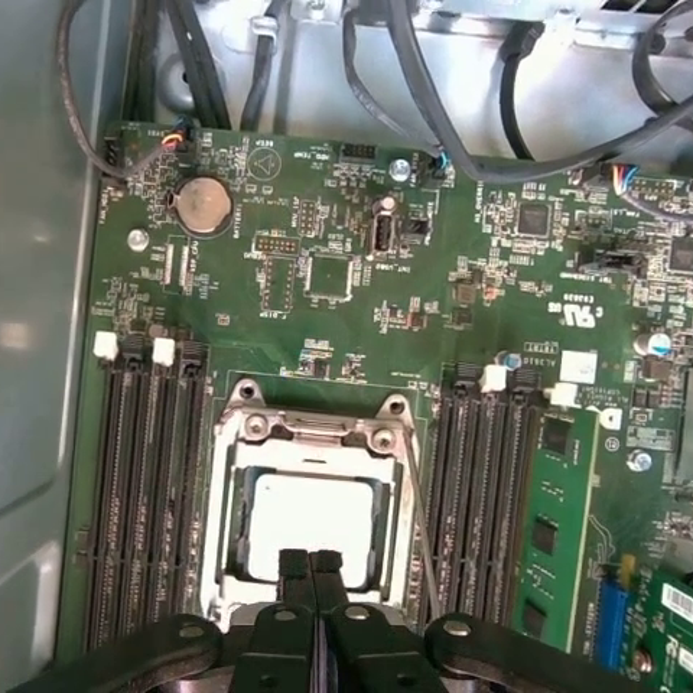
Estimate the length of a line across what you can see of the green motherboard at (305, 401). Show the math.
Actual span ≈ 22.6 cm
Opposite edges: (81, 394), (684, 414)
Apparent span = √((684 − 81)² + (414 − 394)²) = 603 px
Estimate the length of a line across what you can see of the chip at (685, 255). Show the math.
Actual span ≈ 1.3 cm
Opposite edges: (683, 272), (688, 236)
Apparent span = √((688 − 683)² + (272 − 236)²) = 36 px
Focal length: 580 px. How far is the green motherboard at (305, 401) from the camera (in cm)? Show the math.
Distance = focal length × actual span ÷ apparent span = 580 × 22.6 ÷ 603 = 21.7 cm
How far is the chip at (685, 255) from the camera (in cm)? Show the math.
Distance = focal length × actual span ÷ apparent span = 580 × 1.3 ÷ 36 = 20.9 cm
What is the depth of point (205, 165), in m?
0.214
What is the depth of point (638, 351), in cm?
21.2
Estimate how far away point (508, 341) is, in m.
0.213
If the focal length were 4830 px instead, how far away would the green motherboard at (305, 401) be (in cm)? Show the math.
Distance = focal length × actual span ÷ apparent span = 4830 × 22.6 ÷ 603 = 181.0 cm
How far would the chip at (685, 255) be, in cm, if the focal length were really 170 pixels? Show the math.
Distance = focal length × actual span ÷ apparent span = 170 × 1.3 ÷ 36 = 6.1 cm
